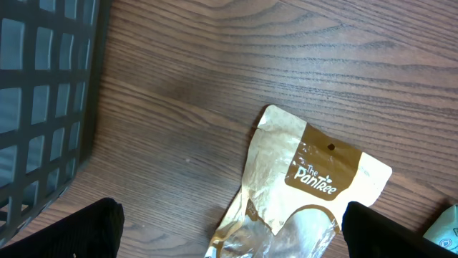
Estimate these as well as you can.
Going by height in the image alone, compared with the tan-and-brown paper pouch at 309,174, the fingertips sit lower.
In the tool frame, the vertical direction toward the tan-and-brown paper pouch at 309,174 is down.
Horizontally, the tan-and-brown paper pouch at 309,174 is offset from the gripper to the right.
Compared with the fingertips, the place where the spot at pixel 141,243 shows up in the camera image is lower.
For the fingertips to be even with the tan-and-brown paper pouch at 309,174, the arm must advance 11 centimetres.
